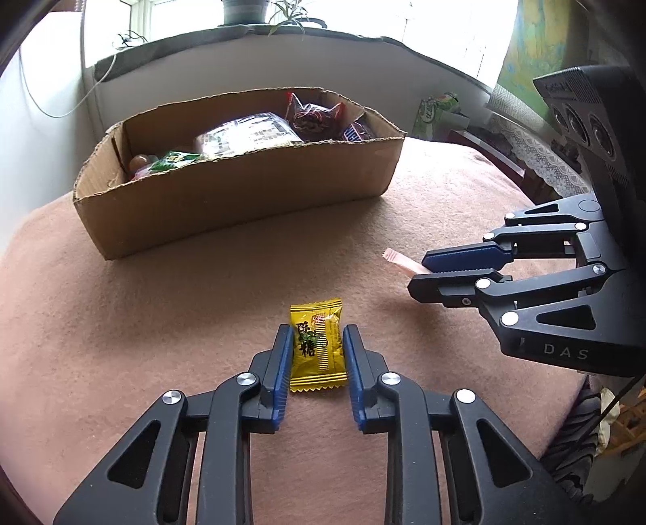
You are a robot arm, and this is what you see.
* **the yellow candy packet at <318, 348>-the cardboard box at <242, 202> closer to camera:** The yellow candy packet
* **Euclidean the brown blanket at <121, 323>–the yellow candy packet at <318, 348>:** 122 millimeters
* **true distance the spot at pixel <362, 473> to the spot at pixel <298, 122>:** 306 millimeters
* **the spot at pixel <504, 249> distance from the cardboard box at <242, 202>:** 168 millimeters
